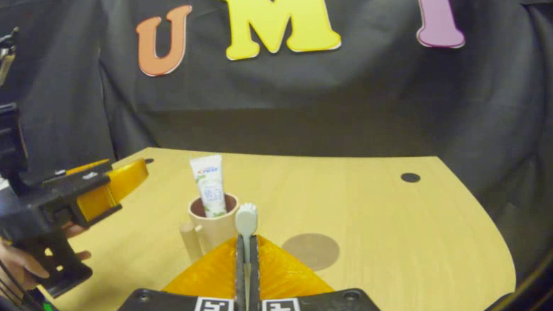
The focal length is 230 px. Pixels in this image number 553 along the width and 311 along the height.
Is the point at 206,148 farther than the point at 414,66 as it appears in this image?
Yes

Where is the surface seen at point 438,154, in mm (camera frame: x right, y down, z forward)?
(496, 10, 570)

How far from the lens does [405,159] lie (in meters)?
0.613

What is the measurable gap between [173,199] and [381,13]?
76.8 cm

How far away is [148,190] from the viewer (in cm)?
54.1

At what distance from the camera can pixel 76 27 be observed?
60.1cm

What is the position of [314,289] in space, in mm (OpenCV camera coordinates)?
(19, 70, 87)

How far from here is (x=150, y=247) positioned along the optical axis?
334 millimetres

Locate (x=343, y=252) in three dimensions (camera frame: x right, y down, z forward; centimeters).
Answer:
(10.6, 17.1, 31.7)

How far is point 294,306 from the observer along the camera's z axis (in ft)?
0.230

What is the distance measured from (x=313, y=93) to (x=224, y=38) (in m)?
0.358

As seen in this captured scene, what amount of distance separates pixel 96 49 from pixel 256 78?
89.2cm

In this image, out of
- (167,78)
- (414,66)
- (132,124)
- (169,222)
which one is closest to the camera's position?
(169,222)

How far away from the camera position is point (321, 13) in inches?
20.43

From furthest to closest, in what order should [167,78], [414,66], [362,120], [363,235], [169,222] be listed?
[167,78] → [362,120] → [414,66] → [169,222] → [363,235]

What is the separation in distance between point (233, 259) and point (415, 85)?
0.624 m

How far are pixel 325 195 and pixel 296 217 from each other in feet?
0.351

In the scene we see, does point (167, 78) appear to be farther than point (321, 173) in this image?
Yes

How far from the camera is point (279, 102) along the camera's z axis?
65.4 centimetres

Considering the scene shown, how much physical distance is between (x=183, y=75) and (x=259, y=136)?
1.224 ft

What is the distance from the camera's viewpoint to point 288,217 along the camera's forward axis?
424mm

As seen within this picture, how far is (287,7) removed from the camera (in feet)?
1.787

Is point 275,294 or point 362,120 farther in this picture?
point 362,120
